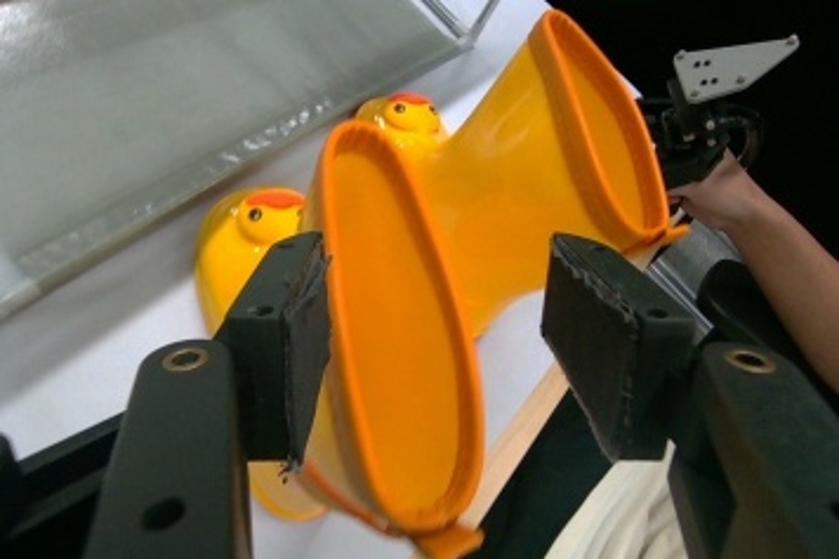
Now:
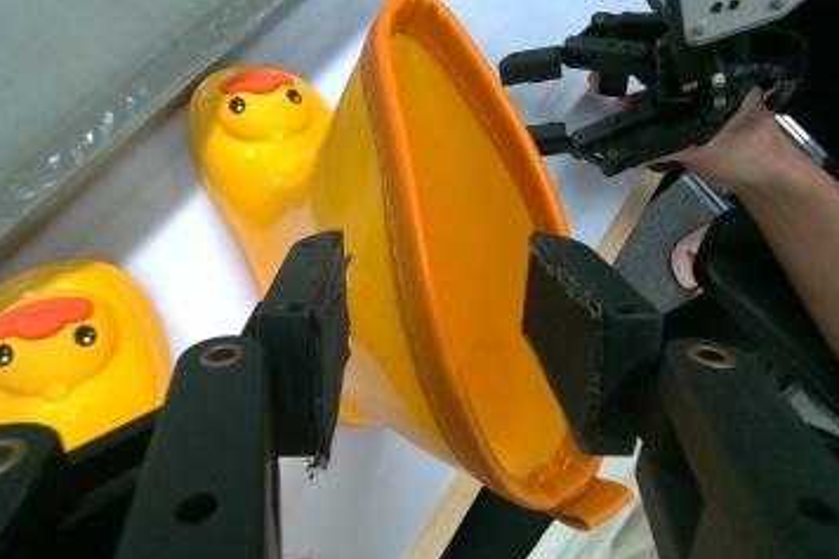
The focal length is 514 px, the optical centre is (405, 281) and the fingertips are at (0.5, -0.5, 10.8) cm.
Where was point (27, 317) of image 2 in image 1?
[272, 196]
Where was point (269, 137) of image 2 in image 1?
[416, 129]
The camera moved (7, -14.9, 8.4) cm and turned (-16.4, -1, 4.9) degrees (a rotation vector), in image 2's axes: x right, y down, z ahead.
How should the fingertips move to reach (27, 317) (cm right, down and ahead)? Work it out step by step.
Match in image 1: (272, 196)
Lens distortion: small
With the camera's turn undone = (272, 196) rotated by (16.4, 1, -4.9) degrees = (256, 47)
Parallax in y = 47 - 317 = -270 px
Pixels from centre = 47 - 281 = -234 px
Depth = (focal length * move down - pixels from centre * move ahead) / parallax = (514 * (-14.9) - (-234) * 8.4) / (-270) = (-7658.6 - (-1965.6)) / (-270) = -5693 / (-270) = 21.1 cm
Right of the camera ~ -15.7 cm
Down from the camera ~ 1.5 cm
Offset = (right, down, depth) - fingertips = (-15.7, 1.5, 21.1) - (0.5, -0.5, 10.8) = (-16.2, 2.0, 10.3) cm
Between the fingers? no
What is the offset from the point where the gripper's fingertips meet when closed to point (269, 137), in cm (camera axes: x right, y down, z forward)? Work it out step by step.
Match in image 1: (416, 129)
Lens distortion: small
With the camera's turn undone = (416, 129) rotated by (16.4, 1, -4.9) degrees = (405, -52)
Parallax in y = -52 - 137 = -189 px
Pixels from centre = -52 - 281 = -333 px
Depth = (focal length * move down - pixels from centre * move ahead) / parallax = (514 * (-14.9) - (-333) * 8.4) / (-189) = (-7658.6 - (-2797.2)) / (-189) = -4861.4 / (-189) = 25.7 cm
Right of the camera = (x - centre x) * depth / focal length = (269 - 405) * 25.7 / 514 = -6.8 cm
Down from the camera = (y - centre y) * depth / focal length = (137 - 281) * 25.7 / 514 = -7.2 cm
Offset = (right, down, depth) - fingertips = (-6.8, -7.2, 25.7) - (0.5, -0.5, 10.8) = (-7.3, -6.7, 14.9) cm
Between the fingers? no
